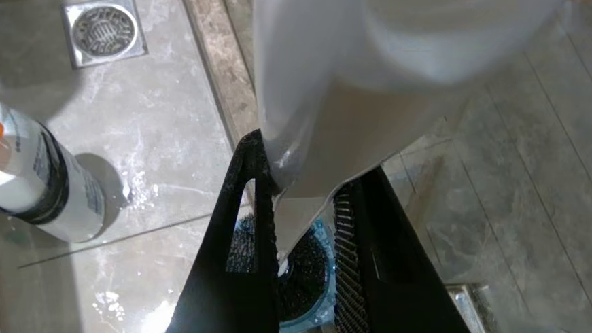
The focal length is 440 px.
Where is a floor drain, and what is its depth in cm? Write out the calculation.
Location: (104, 32)
Opposite edges: (68, 38), (139, 23)
Apparent size = √((139 − 68)² + (38 − 23)²) = 73 px
Real size ≈ 9.8 cm
Depth = focal length × real size / apparent size = 440 × 9.8 / 73 = 59.1 cm
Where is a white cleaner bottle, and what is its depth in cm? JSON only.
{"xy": [10, 163], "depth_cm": 30.3}
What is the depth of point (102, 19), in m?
0.607
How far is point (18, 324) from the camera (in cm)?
47.9
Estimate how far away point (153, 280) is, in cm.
50.8
